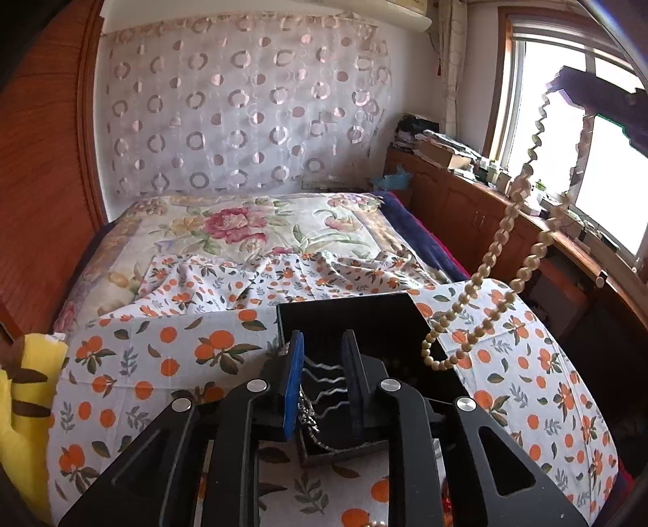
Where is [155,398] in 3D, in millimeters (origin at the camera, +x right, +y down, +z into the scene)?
(-154, 112, 169)

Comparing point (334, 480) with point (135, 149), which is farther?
point (135, 149)

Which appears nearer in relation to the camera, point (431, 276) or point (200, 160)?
point (431, 276)

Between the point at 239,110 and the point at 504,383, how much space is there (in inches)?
78.46

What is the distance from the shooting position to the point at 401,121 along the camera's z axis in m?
1.797

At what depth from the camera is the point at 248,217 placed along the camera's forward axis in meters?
1.027

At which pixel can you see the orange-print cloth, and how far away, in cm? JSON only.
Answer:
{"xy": [162, 357], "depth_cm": 20.5}

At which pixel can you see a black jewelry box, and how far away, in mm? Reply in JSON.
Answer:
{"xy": [364, 320], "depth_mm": 232}

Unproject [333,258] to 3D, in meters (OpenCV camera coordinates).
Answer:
(0.032, -0.058, 0.829)

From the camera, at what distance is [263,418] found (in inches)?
2.55

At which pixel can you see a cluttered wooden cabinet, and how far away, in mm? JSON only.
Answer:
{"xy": [461, 208], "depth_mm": 1370}

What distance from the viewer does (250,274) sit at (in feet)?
2.225

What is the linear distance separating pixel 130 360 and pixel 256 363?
142 millimetres

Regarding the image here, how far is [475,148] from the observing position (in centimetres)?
150.6

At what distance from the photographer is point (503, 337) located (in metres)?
0.270

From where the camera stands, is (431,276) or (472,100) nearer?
(431,276)

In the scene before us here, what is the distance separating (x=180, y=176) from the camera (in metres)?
1.596

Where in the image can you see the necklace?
(476,278)

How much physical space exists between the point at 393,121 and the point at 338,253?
166.4 cm

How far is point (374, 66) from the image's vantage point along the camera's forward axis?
144.4 cm

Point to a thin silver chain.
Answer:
[308,418]

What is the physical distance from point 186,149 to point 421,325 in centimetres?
196.9
